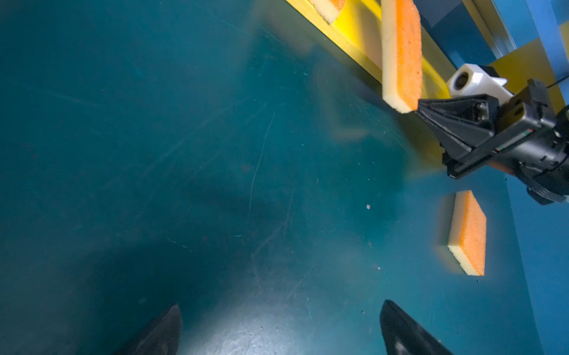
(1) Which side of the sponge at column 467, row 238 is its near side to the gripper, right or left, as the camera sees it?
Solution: left
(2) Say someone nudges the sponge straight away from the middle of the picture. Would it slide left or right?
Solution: right
